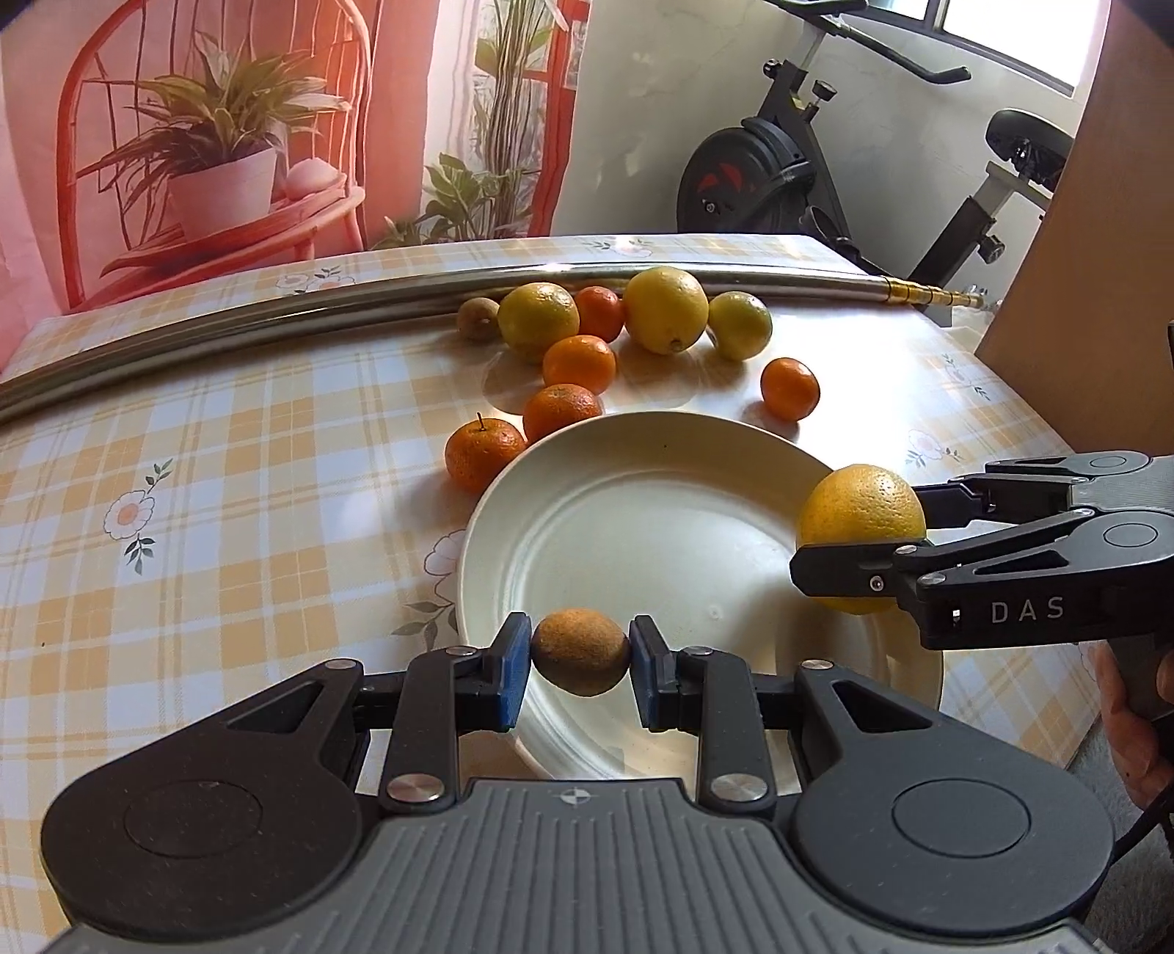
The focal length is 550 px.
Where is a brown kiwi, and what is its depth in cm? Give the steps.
Pixel: (580, 652)
Endpoints: (560, 688), (600, 613)
Span in pixels = √((600 − 560)² + (688 − 613)²) = 85 px
Actual span ≈ 2.2 cm
Depth = focal length × actual span ÷ span in pixels = 550 × 2.2 ÷ 85 = 14.2 cm
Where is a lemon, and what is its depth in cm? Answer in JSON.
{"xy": [863, 514], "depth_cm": 18.1}
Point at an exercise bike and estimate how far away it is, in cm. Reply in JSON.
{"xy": [808, 184], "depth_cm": 98.8}
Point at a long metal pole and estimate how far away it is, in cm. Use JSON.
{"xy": [294, 312], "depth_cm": 28.9}
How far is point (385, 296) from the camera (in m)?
0.309
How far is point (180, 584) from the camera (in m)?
0.184
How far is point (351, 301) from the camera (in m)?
0.301
